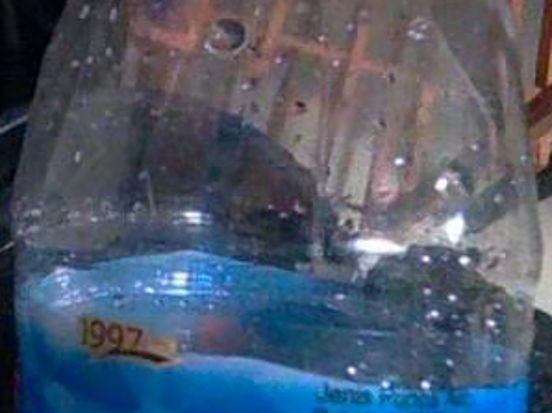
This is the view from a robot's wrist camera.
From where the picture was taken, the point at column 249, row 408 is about six centimetres away.
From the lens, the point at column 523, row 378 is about seven centimetres away.
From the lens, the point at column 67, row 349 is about six centimetres away.
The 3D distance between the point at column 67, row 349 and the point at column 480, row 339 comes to three centimetres.
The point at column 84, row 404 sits six centimetres from the camera.
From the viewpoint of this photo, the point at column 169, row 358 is six centimetres away.
